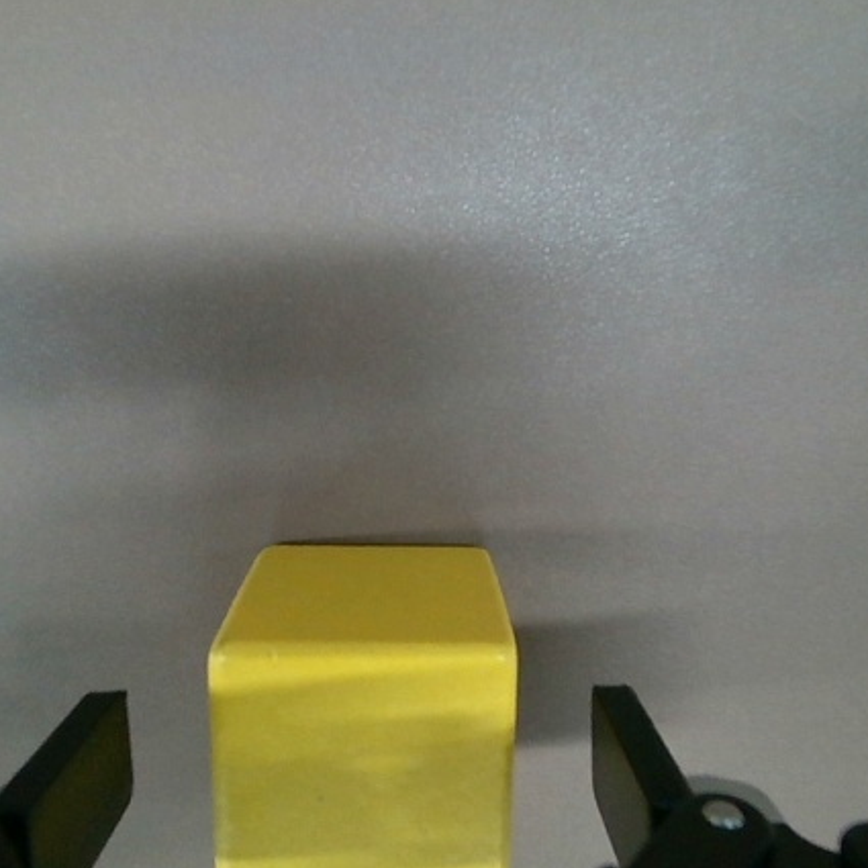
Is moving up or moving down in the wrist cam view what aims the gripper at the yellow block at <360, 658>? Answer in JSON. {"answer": "up"}
